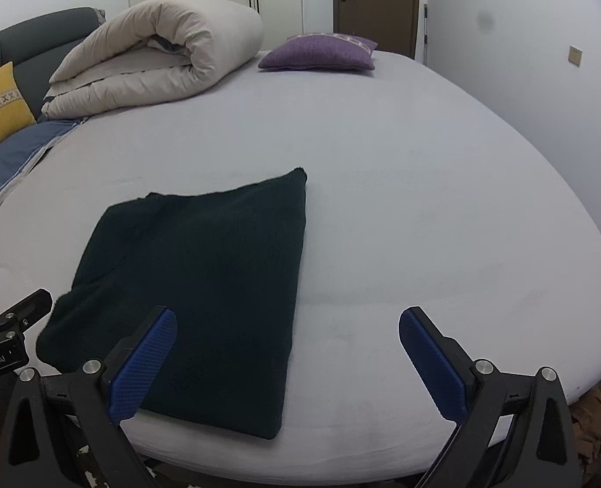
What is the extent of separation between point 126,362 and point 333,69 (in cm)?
99.3

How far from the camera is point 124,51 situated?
0.62m

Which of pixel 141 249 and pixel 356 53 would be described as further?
pixel 356 53

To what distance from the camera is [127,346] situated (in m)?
0.08

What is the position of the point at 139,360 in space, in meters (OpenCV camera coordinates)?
(-0.058, 0.043, 0.079)

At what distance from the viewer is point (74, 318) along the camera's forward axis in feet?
0.61

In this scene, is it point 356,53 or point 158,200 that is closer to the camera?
point 158,200

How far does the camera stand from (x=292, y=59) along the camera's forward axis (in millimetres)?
774

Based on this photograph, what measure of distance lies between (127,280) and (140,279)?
0.051 ft

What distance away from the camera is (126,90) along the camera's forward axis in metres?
0.63

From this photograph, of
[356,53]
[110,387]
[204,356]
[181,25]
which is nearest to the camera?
[110,387]

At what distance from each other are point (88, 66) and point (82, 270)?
3.247ft

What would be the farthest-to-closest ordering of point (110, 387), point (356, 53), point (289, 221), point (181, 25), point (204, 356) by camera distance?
point (356, 53)
point (181, 25)
point (289, 221)
point (204, 356)
point (110, 387)

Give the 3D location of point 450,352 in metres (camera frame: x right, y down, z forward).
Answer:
(0.054, 0.039, 0.080)

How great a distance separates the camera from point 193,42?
54.2cm

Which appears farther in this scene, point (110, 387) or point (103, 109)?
point (103, 109)

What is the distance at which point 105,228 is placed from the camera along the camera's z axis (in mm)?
254

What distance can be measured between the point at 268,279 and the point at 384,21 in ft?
10.65

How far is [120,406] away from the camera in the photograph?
59 mm

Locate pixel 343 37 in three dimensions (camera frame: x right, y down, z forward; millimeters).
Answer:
(178, -795, 803)

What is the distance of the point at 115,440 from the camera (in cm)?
4.0

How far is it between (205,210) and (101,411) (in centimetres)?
27.0

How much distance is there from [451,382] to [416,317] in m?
0.04
